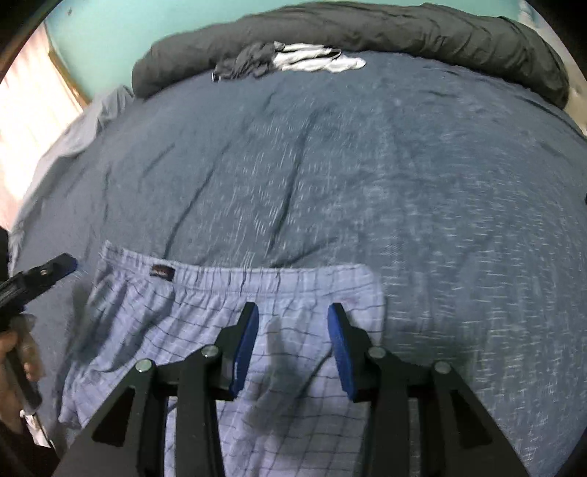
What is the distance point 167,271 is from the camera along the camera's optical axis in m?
0.183

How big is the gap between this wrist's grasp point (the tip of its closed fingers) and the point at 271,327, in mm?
28

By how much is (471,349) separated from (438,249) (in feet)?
0.277

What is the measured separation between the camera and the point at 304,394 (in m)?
0.120

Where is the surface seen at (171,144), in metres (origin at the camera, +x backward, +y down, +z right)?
(-0.325, -0.195, -0.217)

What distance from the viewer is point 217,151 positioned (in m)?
0.275

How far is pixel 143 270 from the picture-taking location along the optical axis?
0.195 m

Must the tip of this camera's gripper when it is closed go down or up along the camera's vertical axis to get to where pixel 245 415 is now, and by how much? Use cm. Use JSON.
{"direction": "down", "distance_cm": 6.7}

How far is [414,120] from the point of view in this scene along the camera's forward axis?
240 mm

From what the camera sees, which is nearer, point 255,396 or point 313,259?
point 255,396

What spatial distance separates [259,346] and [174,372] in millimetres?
79

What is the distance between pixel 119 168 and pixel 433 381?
0.558m

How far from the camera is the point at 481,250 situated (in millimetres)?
145

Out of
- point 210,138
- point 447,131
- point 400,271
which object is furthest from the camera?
point 210,138

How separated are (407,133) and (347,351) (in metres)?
0.266

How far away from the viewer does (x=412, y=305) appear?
0.143 metres

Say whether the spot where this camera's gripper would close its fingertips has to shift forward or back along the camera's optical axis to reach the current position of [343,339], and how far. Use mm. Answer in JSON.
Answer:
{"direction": "back", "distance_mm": 39}

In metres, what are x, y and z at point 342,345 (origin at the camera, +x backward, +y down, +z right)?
(-0.090, 0.039, 0.021)

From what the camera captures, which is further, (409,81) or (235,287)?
(409,81)

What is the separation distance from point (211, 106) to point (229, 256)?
38.0cm

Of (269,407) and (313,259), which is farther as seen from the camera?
(313,259)

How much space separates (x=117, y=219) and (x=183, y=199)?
138 millimetres

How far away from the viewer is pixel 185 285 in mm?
179

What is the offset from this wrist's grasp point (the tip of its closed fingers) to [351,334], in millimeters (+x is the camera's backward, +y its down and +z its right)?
(36, -1, 24)

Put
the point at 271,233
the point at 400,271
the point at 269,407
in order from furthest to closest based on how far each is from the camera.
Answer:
the point at 271,233 > the point at 400,271 > the point at 269,407

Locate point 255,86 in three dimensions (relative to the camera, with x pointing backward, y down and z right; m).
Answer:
(-0.392, -0.369, -0.085)

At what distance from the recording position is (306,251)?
7.00 inches
